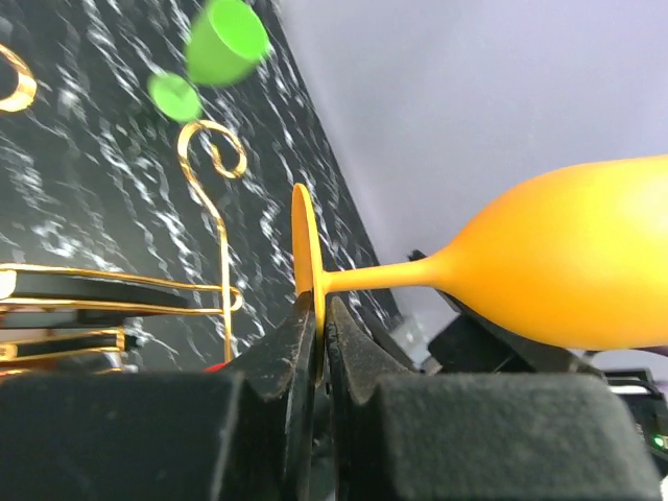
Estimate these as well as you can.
- the surface at <588, 231> vs the surface at <243, 20>, which is further away
Options: the surface at <588, 231> | the surface at <243, 20>
- the surface at <243, 20>
- Is the surface at <470, 92> farther from the camera than the surface at <459, 351>, or is it the other way around?
Options: the surface at <459, 351> | the surface at <470, 92>
- the surface at <470, 92>
- Okay, how far behind the surface at <446, 455> does the surface at <475, 332> sit?
Options: 25.2 cm | 36.4 cm
- 25.2 cm
